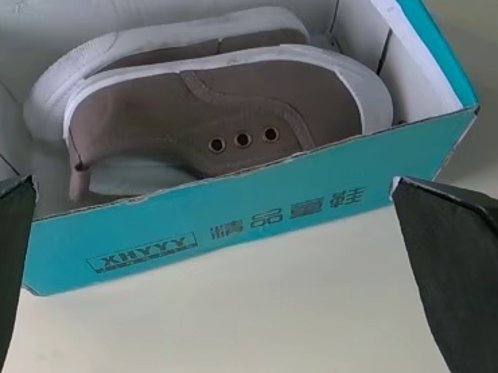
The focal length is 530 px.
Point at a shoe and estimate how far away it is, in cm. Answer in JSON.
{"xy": [245, 109], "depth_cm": 23.9}
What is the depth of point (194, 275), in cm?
25.1
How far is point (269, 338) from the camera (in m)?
0.230
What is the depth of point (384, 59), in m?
0.256
